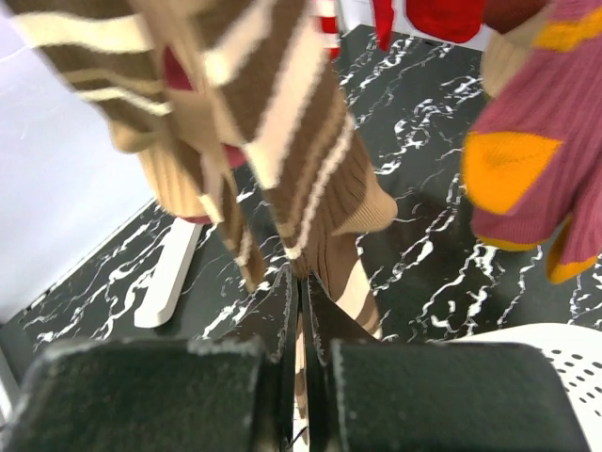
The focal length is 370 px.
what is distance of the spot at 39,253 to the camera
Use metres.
Its depth is about 0.501 metres.

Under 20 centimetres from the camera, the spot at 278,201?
Yes

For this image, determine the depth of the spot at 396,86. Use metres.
0.547 metres.

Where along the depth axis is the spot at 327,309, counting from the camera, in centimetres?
Close to 9.8 centimetres.

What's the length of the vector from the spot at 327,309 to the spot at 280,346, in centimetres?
Somewhere around 2.8 centimetres.

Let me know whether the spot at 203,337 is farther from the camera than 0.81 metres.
No

